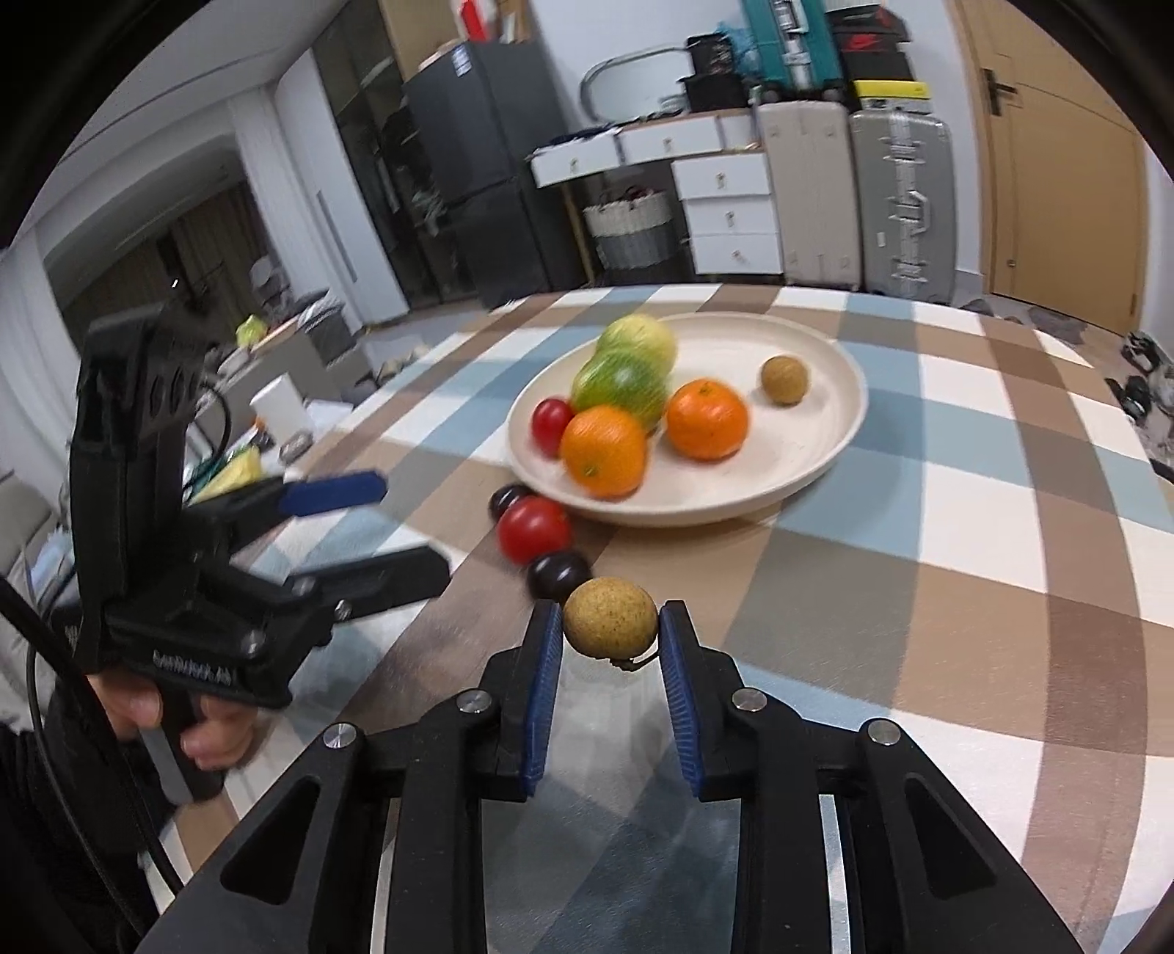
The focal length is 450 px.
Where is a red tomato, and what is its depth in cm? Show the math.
Position in the image: (534, 527)
Opposite edges: (498, 543), (566, 515)
Apparent size = √((566 − 498)² + (543 − 515)²) = 74 px
True size ≈ 3.6 cm
Distance = focal length × true size ÷ apparent size = 450 × 3.6 ÷ 74 = 21.9 cm
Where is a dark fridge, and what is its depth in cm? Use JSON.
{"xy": [478, 169], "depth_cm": 204.9}
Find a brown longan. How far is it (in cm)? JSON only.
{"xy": [784, 380], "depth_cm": 25.4}
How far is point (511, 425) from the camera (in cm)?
27.8
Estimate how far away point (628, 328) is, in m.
0.287
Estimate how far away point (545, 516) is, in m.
0.208
